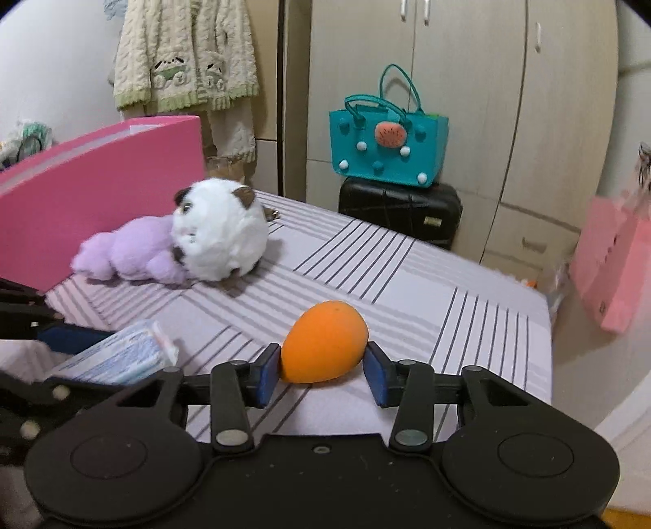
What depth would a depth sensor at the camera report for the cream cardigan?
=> 0.718 m
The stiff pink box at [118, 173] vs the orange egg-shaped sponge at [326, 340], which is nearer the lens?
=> The orange egg-shaped sponge
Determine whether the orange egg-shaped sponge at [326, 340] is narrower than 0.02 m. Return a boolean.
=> False
